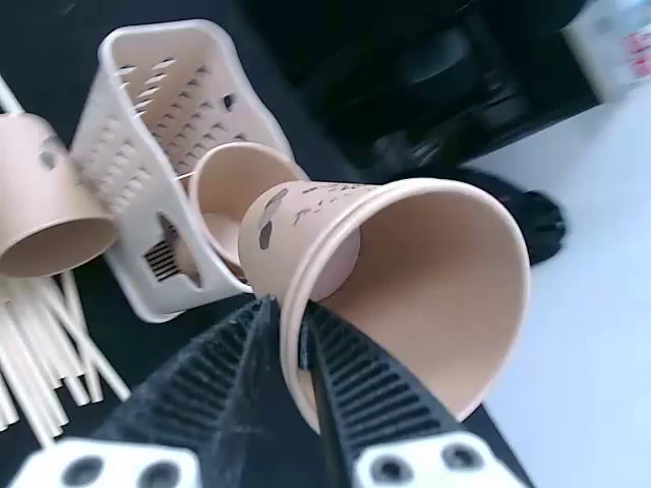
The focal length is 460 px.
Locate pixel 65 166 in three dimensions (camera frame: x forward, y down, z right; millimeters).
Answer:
(278, -47, -163)

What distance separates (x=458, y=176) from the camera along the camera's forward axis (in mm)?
1417

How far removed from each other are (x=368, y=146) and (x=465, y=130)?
1.126 ft

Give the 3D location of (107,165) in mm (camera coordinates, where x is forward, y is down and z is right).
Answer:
(269, -46, -133)

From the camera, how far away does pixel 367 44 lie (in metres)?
0.687

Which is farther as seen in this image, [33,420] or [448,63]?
[448,63]

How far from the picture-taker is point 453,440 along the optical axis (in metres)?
0.082

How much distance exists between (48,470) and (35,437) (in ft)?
0.884

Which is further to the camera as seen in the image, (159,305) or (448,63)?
(448,63)

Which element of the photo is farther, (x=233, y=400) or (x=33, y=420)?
(x=33, y=420)

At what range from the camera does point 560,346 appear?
0.957 m

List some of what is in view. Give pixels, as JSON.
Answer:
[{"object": "paper cup", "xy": [407, 276]}]

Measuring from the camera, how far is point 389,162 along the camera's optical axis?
1.427 meters

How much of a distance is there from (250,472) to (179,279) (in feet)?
0.571

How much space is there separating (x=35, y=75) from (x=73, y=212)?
0.467ft

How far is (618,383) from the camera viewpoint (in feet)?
2.762

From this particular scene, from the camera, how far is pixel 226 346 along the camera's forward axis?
0.107 meters

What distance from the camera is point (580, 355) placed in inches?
36.13
